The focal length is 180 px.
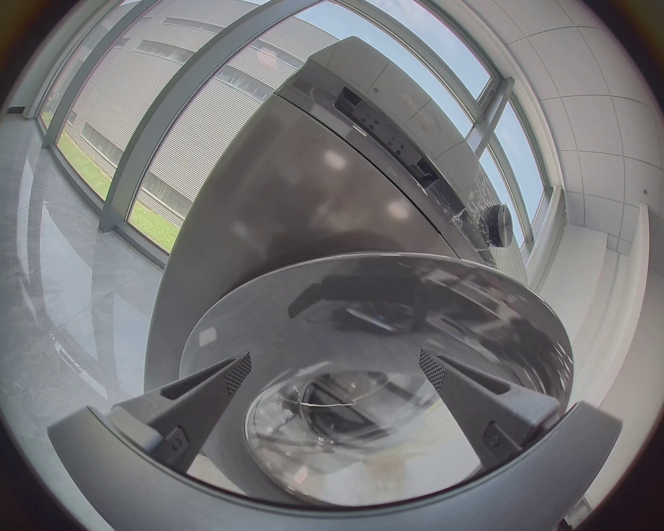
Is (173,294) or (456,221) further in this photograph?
(456,221)

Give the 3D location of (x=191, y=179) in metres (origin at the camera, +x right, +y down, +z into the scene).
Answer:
(-0.699, -0.427, 0.706)

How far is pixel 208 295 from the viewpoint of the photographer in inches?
5.92

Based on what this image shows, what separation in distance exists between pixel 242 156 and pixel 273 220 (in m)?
0.060

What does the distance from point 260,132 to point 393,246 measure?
156 millimetres

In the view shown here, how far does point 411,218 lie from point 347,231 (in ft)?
0.214

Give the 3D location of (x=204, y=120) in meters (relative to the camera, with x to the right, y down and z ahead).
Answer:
(-0.634, -0.727, 0.622)

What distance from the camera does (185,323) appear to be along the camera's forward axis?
0.153 metres

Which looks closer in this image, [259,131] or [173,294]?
[259,131]

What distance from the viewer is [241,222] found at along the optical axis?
140 mm

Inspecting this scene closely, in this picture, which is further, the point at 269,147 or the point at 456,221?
the point at 456,221

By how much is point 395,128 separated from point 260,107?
116 mm

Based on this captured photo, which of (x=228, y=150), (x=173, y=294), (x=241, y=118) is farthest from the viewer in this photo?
(x=241, y=118)

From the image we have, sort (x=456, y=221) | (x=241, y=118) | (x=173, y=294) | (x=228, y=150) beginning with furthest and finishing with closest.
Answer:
(x=241, y=118) → (x=456, y=221) → (x=173, y=294) → (x=228, y=150)

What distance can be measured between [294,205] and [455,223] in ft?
0.552

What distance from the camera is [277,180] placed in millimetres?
135

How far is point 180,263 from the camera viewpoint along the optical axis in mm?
138

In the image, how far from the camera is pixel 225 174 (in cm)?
12.5

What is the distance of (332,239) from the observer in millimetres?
158

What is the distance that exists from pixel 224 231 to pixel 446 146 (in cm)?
23.0

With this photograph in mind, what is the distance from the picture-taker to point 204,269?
0.474ft

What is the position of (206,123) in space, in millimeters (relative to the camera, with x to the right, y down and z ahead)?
(-623, -707, 631)

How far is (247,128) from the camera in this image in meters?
0.117
